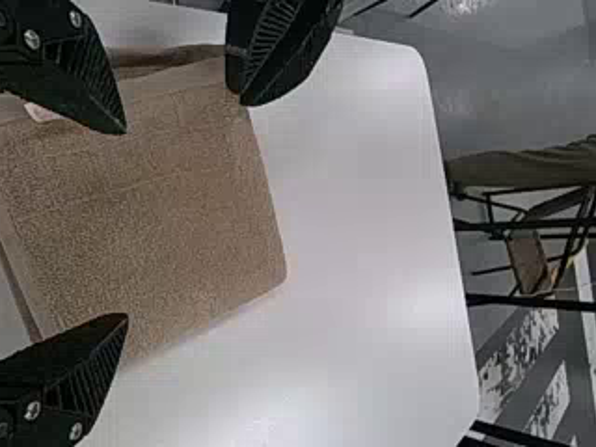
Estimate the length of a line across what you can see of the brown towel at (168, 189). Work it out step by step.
True size ≈ 19.4 cm
Edges: (0, 246), (260, 159)
Size in pixels = sqrt((260 - 0)^2 + (246 - 159)^2) = 274 px
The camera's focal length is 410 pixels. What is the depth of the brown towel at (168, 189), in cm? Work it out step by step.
Depth = focal length * true size / size in pixels = 410 * 19.4 / 274 = 29.0 cm
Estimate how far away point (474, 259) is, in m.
2.68
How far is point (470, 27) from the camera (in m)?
2.85
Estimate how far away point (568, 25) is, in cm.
474.1
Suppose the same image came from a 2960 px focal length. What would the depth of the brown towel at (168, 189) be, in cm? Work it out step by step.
Depth = focal length * true size / size in pixels = 2960 * 19.4 / 274 = 209.6 cm
